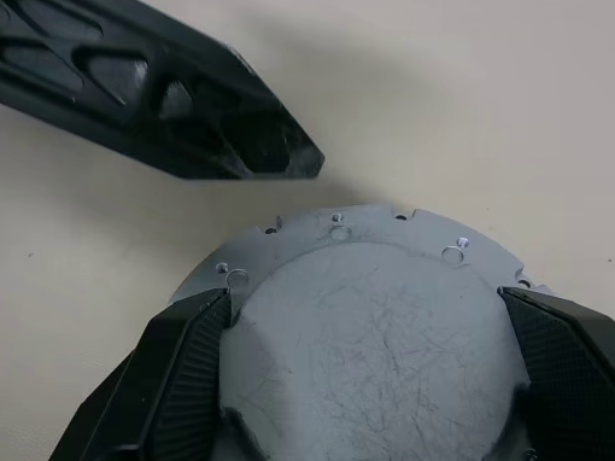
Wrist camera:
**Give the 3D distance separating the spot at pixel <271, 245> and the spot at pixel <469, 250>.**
4.5 cm

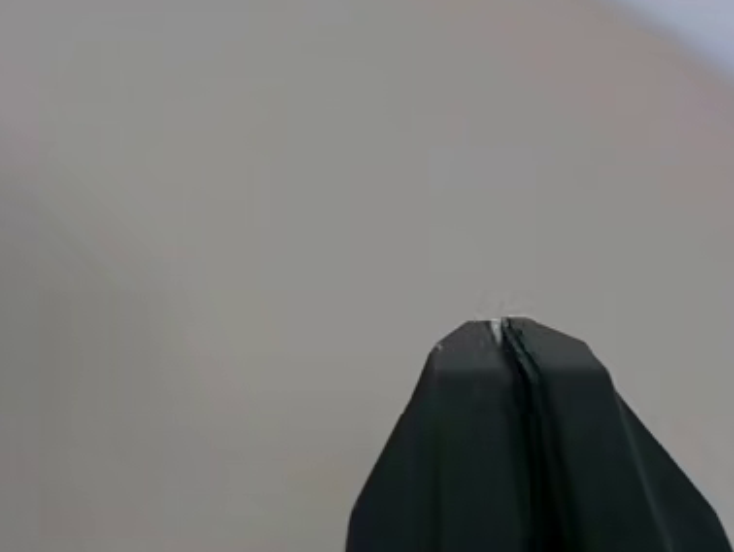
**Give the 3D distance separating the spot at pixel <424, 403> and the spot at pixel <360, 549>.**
1.6 cm

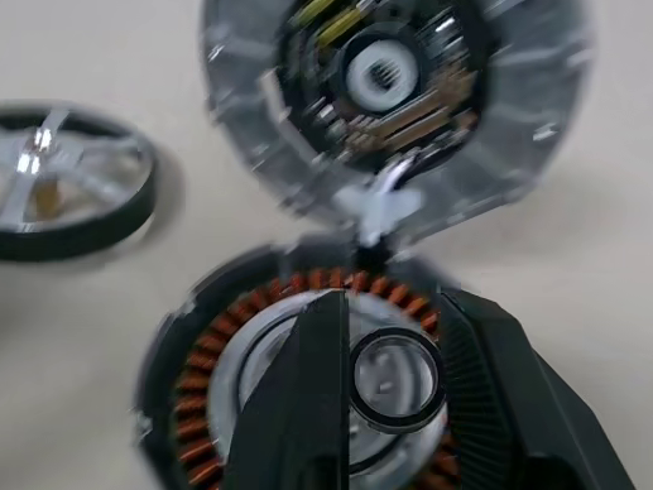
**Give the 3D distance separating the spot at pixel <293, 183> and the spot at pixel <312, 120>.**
2.0 cm

